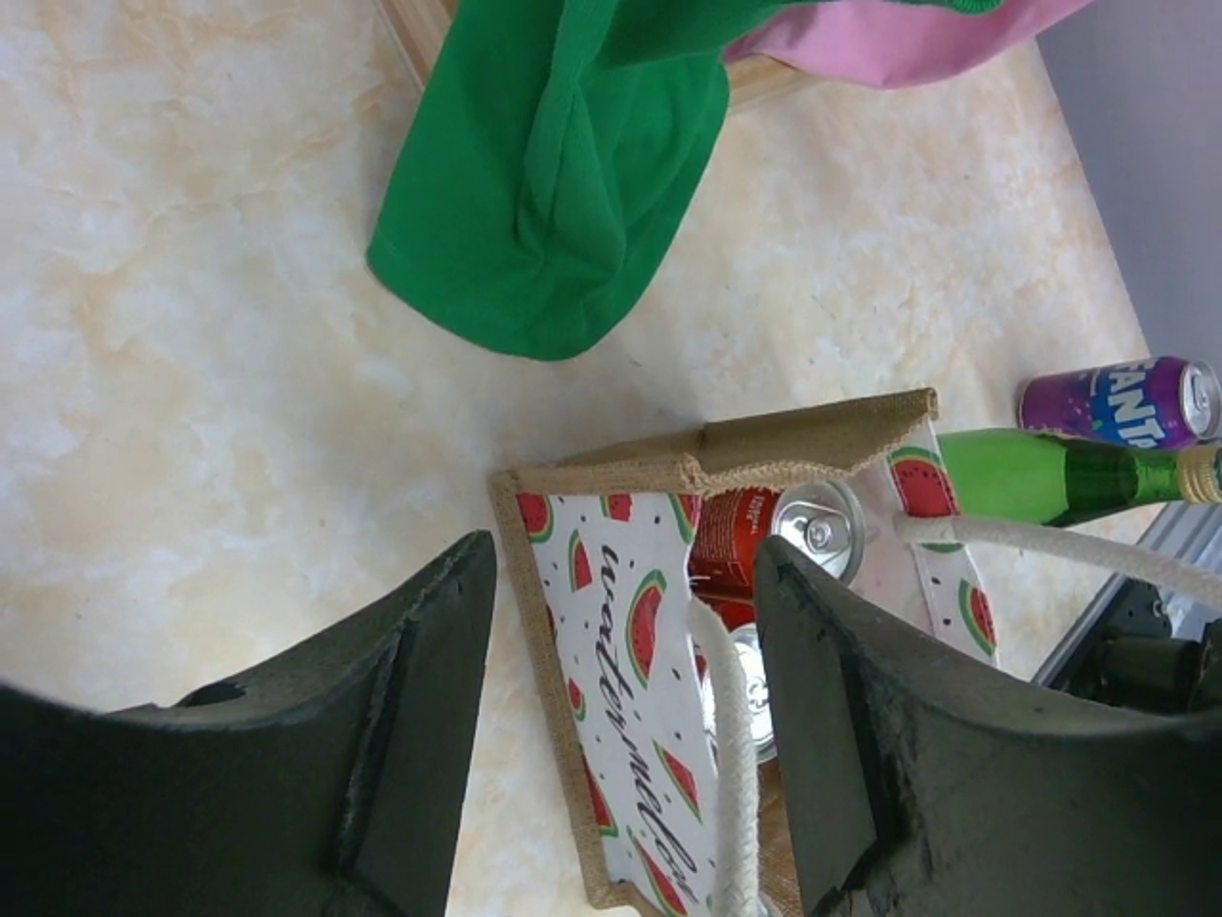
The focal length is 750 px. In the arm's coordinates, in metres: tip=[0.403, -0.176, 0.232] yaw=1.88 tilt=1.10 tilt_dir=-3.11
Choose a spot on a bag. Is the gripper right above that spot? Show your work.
Bag: at (596, 526)
Going straight down, the gripper lands at: (412, 568)
Gap right in the picture ≈ 0.058 m
Gap up in the picture ≈ 0.016 m
Picture right, in the arm's axes = (cos(yaw), sin(yaw)) = (cos(1.88), sin(1.88)) = (-0.304, 0.953)
Picture up, in the arm's axes = (-sin(yaw), cos(yaw)) = (-0.953, -0.304)
Move = gap right * picture right + gap up * picture up = 0.058 * (-0.304, 0.953) + 0.016 * (-0.953, -0.304) = (-0.033, 0.050) m
Target = tip + move = (0.403, -0.176) + (-0.033, 0.050) = (0.370, -0.126) m
Distance to move = sqrt((-0.033)^2 + 0.050^2) = 0.060 m
Lined up (within 0.02 m)? 0.060 >= 0.02, so no
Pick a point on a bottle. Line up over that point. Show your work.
Bottle: at (1024, 476)
Going straight down, the gripper lands at: (412, 568)
Gap right in the picture ≈ 0.318 m
Gap up in the picture ≈ 0.050 m
Picture right, in the arm's axes = (cos(yaw), sin(yaw)) = (cos(1.88), sin(1.88)) = (-0.304, 0.953)
Picture up, in the arm's axes = (-sin(yaw), cos(yaw)) = (-0.953, -0.304)
Move = gap right * picture right + gap up * picture up = 0.318 * (-0.304, 0.953) + 0.050 * (-0.953, -0.304) = (-0.144, 0.288) m
Target = tip + move = (0.403, -0.176) + (-0.144, 0.288) = (0.259, 0.112) m
Distance to move = sqrt((-0.144)^2 + 0.288^2) = 0.322 m
Lined up before the move (within 0.02 m)? 0.322 >= 0.02, so no
